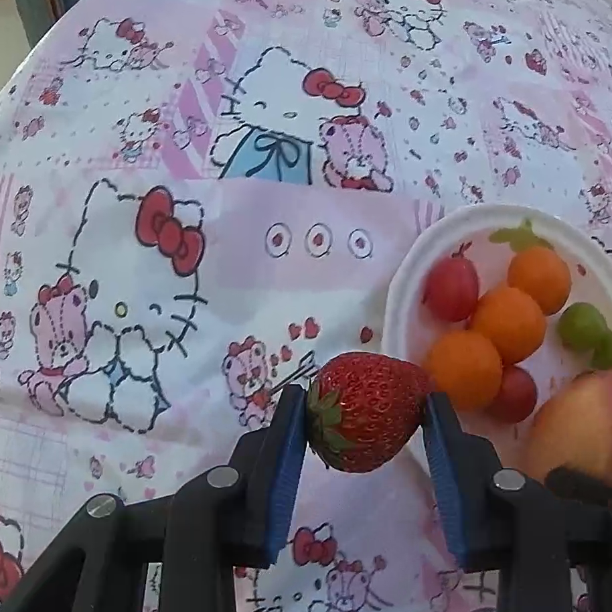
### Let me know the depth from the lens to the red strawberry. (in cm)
11.1

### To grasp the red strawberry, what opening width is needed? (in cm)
3.4

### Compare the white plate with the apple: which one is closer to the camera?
apple

